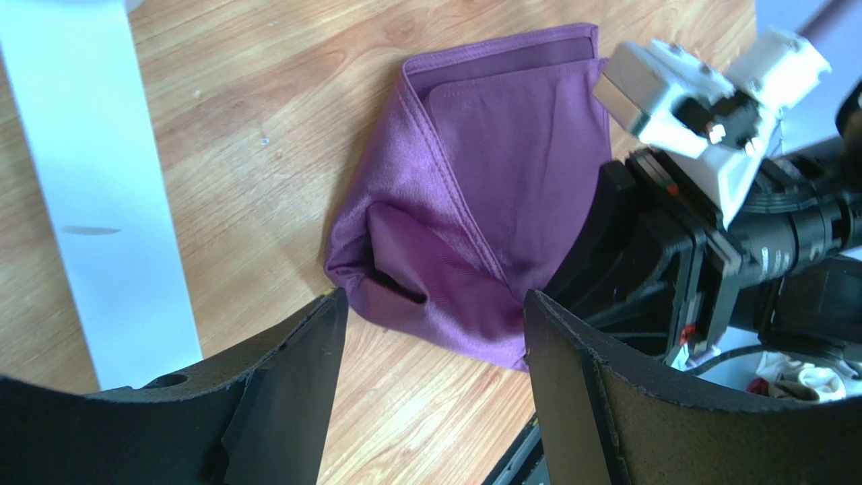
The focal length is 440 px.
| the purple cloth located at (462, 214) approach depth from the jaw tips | 79 mm. |
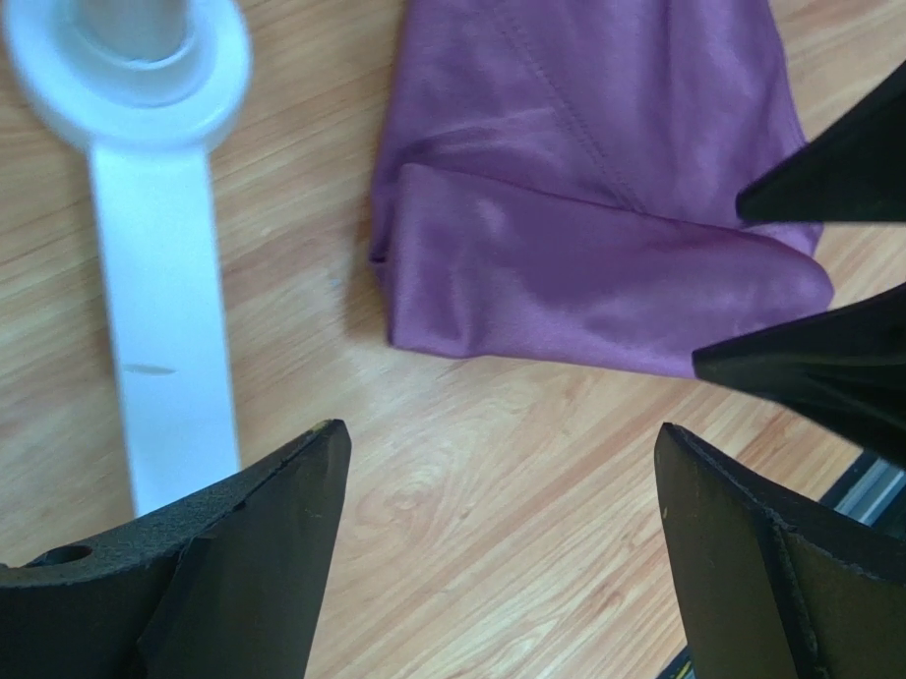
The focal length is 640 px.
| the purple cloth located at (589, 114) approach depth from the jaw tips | 177 mm. |
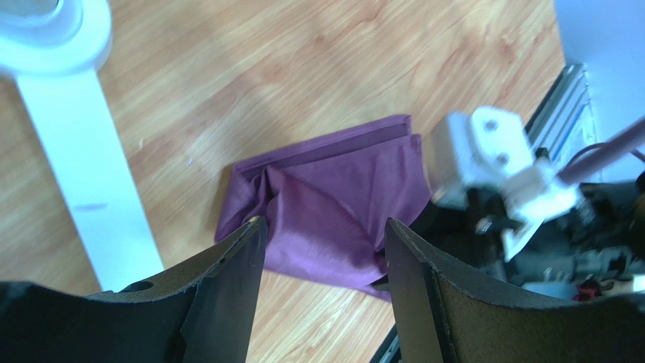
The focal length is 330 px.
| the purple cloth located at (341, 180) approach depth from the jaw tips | 95 mm. |
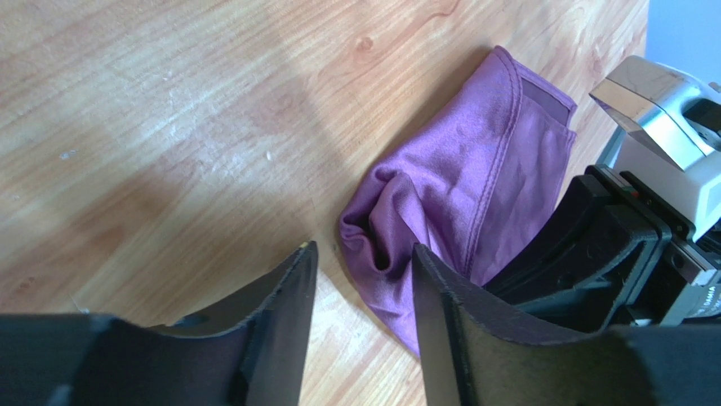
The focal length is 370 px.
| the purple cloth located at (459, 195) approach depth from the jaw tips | 53 mm. |
